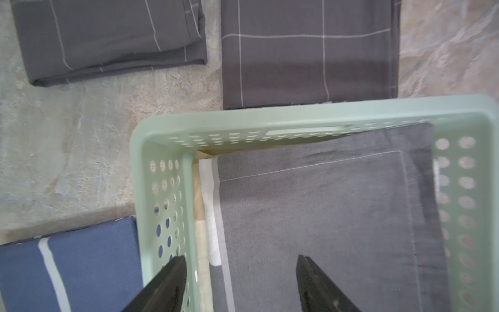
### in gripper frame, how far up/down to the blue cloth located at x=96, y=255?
You'd move 74 millimeters down.

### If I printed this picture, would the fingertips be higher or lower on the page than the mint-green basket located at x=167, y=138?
The fingertips are lower in the picture.

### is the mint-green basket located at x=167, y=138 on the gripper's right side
no

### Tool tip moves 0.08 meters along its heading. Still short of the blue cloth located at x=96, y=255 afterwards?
no

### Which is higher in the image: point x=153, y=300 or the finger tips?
The finger tips are higher in the image.

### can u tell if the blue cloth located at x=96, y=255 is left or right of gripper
Left, as far as I can tell.

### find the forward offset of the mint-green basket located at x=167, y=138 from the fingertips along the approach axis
56 millimeters along the approach axis.

